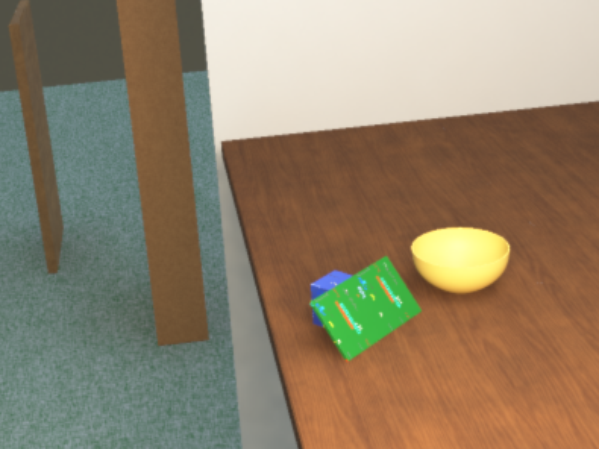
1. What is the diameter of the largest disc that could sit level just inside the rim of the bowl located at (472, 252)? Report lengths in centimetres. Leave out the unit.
10.3
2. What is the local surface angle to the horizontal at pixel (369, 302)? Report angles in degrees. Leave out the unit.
50
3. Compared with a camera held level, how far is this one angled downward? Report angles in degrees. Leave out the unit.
23
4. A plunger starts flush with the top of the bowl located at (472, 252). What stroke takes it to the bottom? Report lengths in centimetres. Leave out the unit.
4.2
